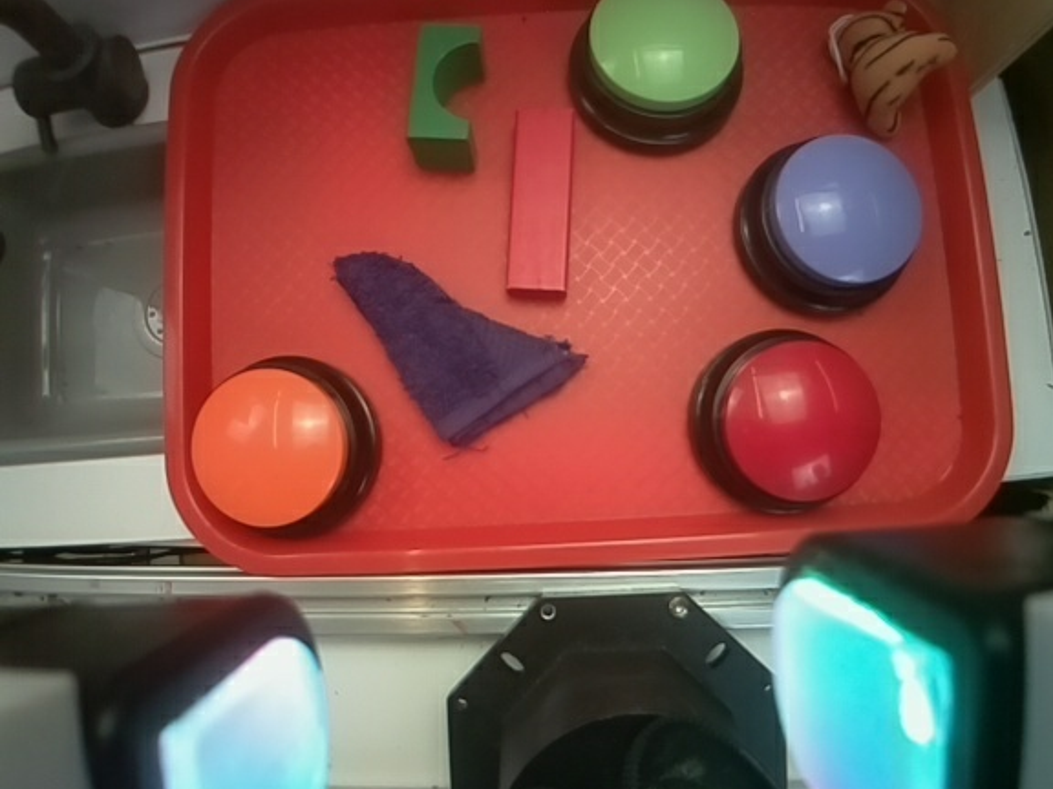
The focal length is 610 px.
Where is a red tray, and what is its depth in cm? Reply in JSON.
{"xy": [633, 435], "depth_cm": 29.1}
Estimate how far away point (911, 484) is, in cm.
29.2
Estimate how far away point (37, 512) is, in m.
0.29
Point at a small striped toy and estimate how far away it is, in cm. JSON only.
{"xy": [885, 59], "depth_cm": 26.9}
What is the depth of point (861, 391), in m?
0.27
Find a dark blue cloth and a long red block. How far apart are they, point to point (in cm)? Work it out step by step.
Dark blue cloth: at (446, 346), depth ≈ 28.5 cm
Long red block: at (540, 205), depth ≈ 28.5 cm
Offset in the image plane ≈ 8.0 cm
Depth offset = 28.5 - 28.5 = 0.0 cm
Straight-line distance = sqrt(offset in the image plane^2 + depth offset^2) = sqrt(8.0^2 + 0.0^2) = 8.0 cm
